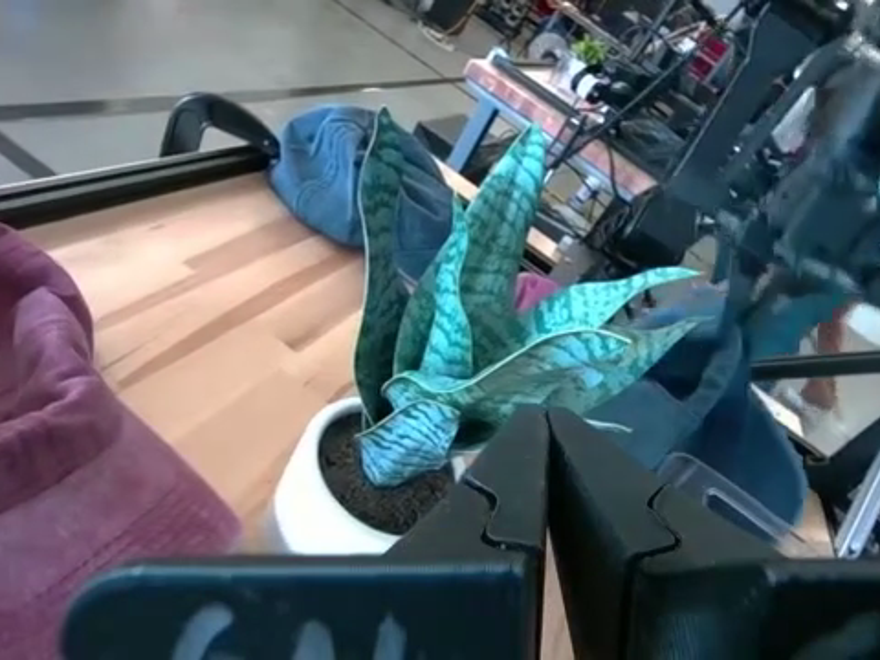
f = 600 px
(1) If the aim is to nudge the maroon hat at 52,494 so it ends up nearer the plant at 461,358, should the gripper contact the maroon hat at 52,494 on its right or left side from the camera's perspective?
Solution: Left.
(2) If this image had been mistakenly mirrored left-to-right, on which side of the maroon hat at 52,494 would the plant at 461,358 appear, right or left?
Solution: Left.
